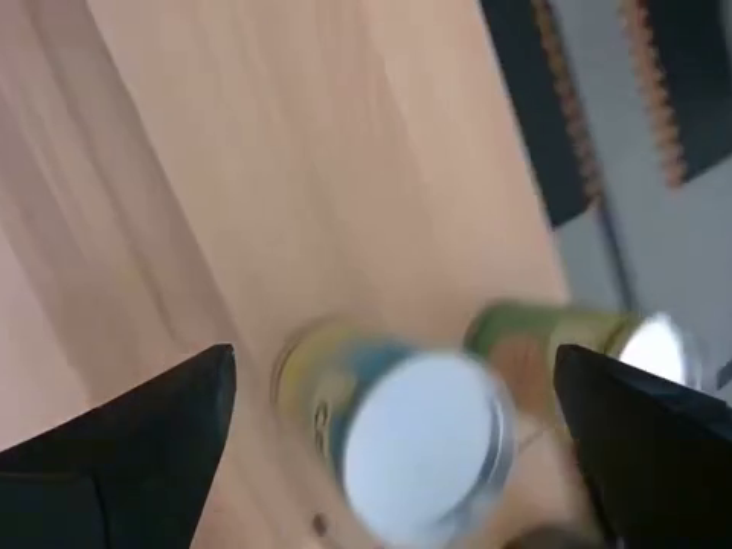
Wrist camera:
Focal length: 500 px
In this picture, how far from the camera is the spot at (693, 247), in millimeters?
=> 1775mm
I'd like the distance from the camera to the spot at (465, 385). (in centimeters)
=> 16.5cm
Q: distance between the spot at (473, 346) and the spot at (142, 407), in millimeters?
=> 231mm
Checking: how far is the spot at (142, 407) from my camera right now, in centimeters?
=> 7.3cm
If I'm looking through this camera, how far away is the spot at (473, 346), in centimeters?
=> 28.3cm
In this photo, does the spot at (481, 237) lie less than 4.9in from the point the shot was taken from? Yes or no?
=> no
